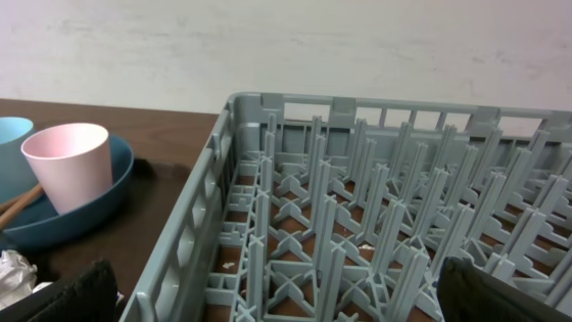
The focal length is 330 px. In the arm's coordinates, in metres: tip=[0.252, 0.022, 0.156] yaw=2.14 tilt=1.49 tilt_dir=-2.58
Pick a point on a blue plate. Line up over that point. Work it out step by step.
Blue plate: at (40, 228)
Going straight down, the gripper lands: below the image
Error right in the image ≈ -0.195 m
Error up in the image ≈ 0.153 m
Image right, in the arm's axes = (cos(yaw), sin(yaw)) = (cos(2.14), sin(2.14)) = (-0.539, 0.842)
Image up, in the arm's axes = (-sin(yaw), cos(yaw)) = (-0.842, -0.539)
Move = error right × image right + error up × image up = -0.195 × (-0.539, 0.842) + 0.153 × (-0.842, -0.539) = (-0.024, -0.247) m
New position = tip + move = (0.252, 0.022) + (-0.024, -0.247) = (0.228, -0.225) m
Length of the move = √((-0.024)² + (-0.247)²) = 0.248 m
Lined up to begin with (within 0.02 m)? 0.248 ≥ 0.02, so no
